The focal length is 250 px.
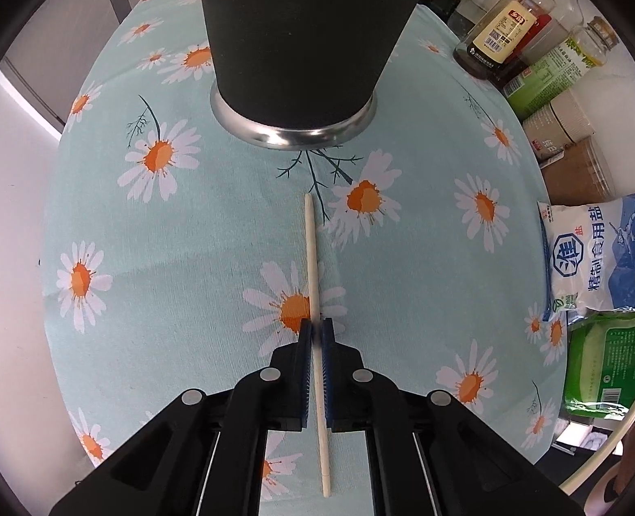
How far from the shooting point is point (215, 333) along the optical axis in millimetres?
121

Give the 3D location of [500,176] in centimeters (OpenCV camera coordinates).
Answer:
(15.7, -7.1, 16.7)

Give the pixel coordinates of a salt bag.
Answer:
[590, 255]

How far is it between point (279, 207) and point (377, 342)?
0.304 feet

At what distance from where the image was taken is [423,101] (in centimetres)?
16.7

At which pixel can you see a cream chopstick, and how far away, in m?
(312, 251), 0.134 m

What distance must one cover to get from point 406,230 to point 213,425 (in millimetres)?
139

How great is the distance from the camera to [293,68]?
88mm

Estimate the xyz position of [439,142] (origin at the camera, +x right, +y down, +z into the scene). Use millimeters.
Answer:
(92, -88, 161)

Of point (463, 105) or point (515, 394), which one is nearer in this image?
point (515, 394)

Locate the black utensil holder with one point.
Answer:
(304, 45)

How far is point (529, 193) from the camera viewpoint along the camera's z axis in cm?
17.2

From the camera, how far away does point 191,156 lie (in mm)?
133

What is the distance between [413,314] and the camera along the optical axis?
0.452 feet

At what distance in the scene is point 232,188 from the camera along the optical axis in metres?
0.13

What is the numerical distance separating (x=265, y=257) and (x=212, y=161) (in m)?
0.07

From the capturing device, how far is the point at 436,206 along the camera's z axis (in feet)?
0.49

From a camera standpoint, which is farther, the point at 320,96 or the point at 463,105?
the point at 463,105

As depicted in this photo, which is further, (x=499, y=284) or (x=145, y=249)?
(x=499, y=284)

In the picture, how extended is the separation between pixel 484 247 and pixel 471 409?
121 mm

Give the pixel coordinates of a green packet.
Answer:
(602, 366)

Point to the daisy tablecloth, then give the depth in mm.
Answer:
(194, 243), 126 mm
